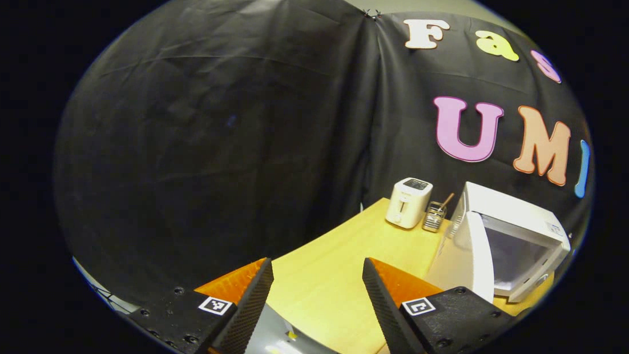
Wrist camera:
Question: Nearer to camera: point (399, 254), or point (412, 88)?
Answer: point (399, 254)

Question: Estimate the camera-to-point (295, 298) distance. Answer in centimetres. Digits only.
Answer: 29.4

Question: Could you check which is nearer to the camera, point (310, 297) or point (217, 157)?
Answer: point (310, 297)

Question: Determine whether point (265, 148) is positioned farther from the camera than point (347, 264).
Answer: yes

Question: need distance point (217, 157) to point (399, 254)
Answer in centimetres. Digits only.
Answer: 59.7

